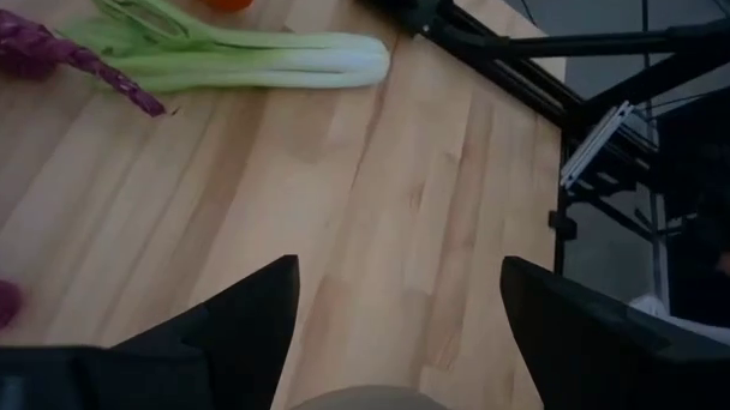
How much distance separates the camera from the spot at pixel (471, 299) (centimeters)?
About 47.9 cm

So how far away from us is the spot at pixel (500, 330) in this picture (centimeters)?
About 48.8 cm

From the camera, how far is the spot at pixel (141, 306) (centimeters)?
About 32.1 cm

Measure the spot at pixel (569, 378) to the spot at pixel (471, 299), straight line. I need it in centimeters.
About 42.0 cm

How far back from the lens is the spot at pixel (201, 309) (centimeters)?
About 7.2 cm

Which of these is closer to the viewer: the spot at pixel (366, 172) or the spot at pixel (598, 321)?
The spot at pixel (598, 321)

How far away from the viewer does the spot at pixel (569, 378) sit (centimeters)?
About 7.7 cm

